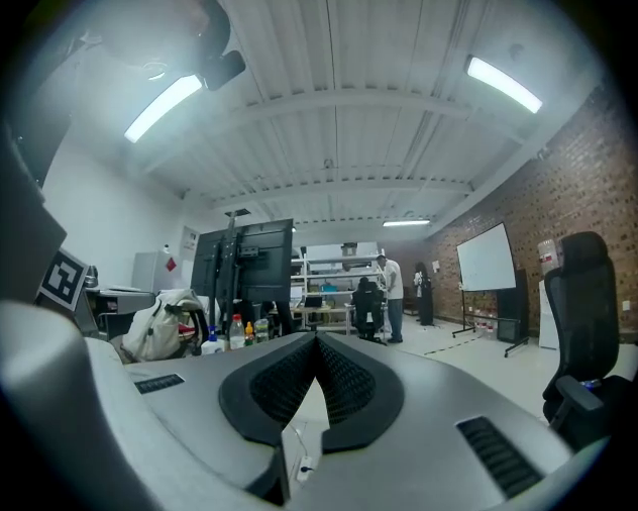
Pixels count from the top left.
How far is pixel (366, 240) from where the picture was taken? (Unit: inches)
170.7 inches

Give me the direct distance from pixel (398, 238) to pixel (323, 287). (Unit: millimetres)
2643 millimetres

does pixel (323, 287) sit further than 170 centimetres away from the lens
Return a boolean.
True

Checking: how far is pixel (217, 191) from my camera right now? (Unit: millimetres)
2594 millimetres

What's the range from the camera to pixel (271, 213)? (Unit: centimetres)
361.7 centimetres

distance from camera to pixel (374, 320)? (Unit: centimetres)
237.5 centimetres

